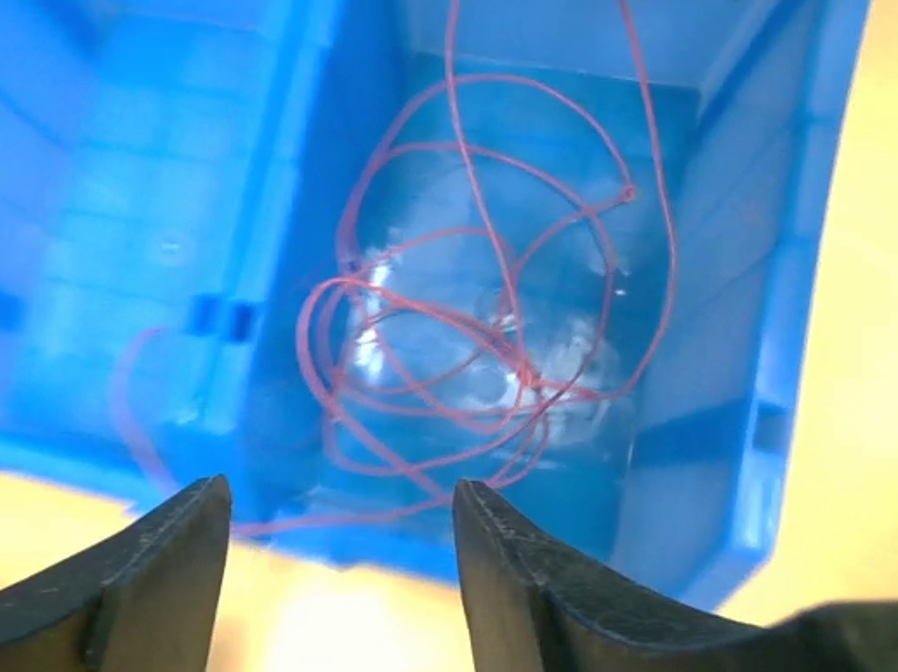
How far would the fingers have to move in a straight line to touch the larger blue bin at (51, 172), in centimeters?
25 cm
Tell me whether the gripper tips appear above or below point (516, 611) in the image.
above
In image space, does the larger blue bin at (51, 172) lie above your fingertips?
yes
